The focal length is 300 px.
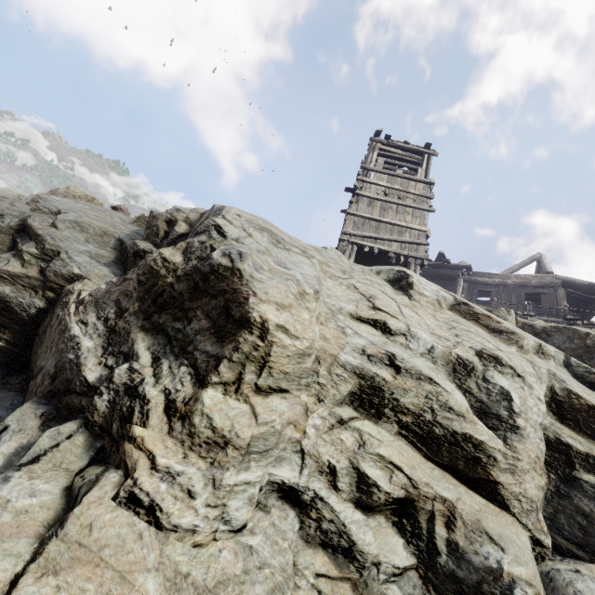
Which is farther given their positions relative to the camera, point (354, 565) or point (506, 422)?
point (506, 422)

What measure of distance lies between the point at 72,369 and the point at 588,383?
6939 mm

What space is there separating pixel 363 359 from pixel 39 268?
18.3 feet

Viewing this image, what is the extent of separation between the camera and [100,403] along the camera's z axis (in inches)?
107

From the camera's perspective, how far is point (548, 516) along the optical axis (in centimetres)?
368

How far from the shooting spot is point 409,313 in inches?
166

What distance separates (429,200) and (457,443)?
12.6 metres

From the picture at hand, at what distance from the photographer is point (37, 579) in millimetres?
1699

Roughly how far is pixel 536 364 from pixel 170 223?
20.1 ft

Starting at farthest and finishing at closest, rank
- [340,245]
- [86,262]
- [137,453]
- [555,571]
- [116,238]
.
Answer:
[340,245]
[116,238]
[86,262]
[555,571]
[137,453]

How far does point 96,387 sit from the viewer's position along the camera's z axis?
10.1 feet

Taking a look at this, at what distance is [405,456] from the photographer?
2.98m

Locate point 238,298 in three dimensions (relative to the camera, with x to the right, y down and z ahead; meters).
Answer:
(-0.52, 0.01, 2.64)

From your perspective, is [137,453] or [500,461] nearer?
[137,453]

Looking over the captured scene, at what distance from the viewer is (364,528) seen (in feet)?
8.53

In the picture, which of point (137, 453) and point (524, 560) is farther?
point (524, 560)

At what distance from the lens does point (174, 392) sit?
100.0 inches

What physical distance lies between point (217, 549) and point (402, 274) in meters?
4.39

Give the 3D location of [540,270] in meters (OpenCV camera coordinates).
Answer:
(17.28, -1.95, 21.14)

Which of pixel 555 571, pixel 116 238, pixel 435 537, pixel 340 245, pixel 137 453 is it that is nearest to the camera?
pixel 137 453

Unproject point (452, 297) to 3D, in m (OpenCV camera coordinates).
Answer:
(2.65, -0.01, 5.09)

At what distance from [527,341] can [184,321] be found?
467cm

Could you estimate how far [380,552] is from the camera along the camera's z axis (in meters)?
2.50
